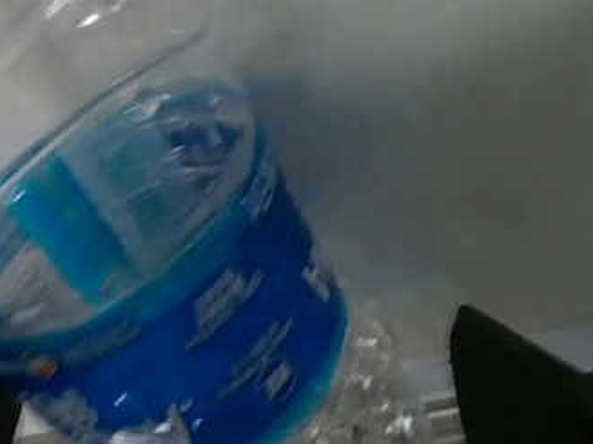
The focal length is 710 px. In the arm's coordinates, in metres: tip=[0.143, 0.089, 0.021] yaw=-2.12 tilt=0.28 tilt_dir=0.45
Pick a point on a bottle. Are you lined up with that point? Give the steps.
Bottle: at (173, 305)
Going straight down, the gripper lands at: (242, 320)
Offset right in the image ≈ 0.001 m
Offset up in the image ≈ 0.043 m
Image right, in the arm's axes = (cos(yaw), sin(yaw)) = (cos(-2.12), sin(-2.12)) = (-0.522, -0.853)
Image up, in the arm's axes = (-sin(yaw), cos(yaw)) = (0.853, -0.522)
Move = offset right × image right + offset up × image up = 0.001 × (-0.522, -0.853) + 0.043 × (0.853, -0.522) = (0.036, -0.023) m
Goal = tip + move = (0.143, 0.089) + (0.036, -0.023) = (0.179, 0.066) m
Length of the move = √(0.036² + (-0.023)²) = 0.043 m
Lined up (within 0.02 m)? 0.043 ≥ 0.02, so no
